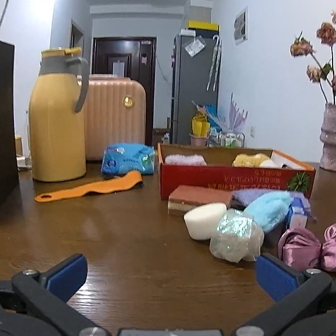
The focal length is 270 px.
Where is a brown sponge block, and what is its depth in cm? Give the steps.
Pixel: (199, 198)
Opposite edges: (168, 198), (230, 203)
Size in the image = √((230 − 168)² + (203 − 198)²) = 62 px
Actual size ≈ 9.9 cm
Distance = focal length × actual size / size in the image = 270 × 9.9 / 62 = 43.1 cm
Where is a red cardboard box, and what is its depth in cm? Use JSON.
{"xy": [231, 180], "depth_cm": 49.7}
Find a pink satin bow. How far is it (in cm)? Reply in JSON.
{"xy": [324, 247], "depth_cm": 27.9}
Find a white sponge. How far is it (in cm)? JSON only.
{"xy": [204, 220], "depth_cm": 35.7}
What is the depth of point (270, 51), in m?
1.725
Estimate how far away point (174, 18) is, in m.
4.264
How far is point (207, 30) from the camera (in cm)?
299.1
